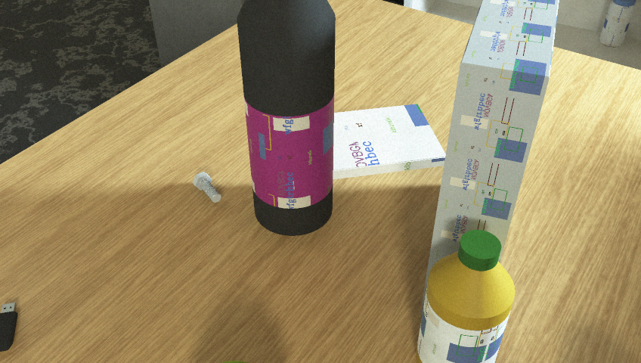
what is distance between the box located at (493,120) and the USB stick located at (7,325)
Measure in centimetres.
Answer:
46.6
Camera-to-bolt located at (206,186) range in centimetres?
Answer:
72.3
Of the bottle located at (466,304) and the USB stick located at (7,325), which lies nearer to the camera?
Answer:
bottle
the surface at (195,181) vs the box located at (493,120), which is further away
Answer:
surface at (195,181)
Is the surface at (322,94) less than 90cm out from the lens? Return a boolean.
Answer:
true
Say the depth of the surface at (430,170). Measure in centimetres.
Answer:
76.7
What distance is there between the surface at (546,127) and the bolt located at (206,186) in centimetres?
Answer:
44.9
